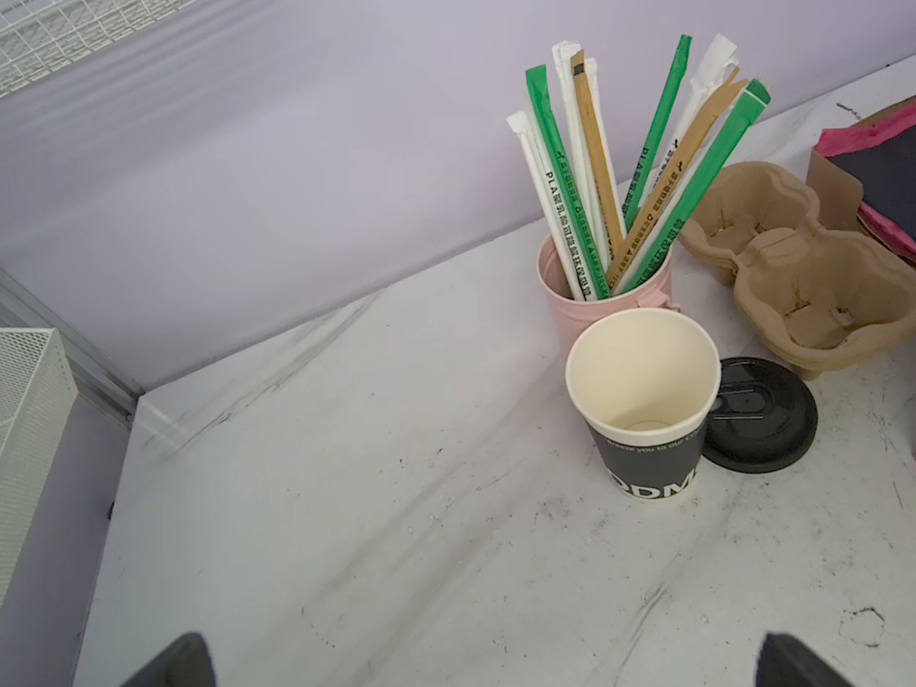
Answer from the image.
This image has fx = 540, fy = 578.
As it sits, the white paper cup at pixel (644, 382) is 109mm tall.
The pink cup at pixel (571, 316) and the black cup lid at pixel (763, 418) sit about 150mm from each other.
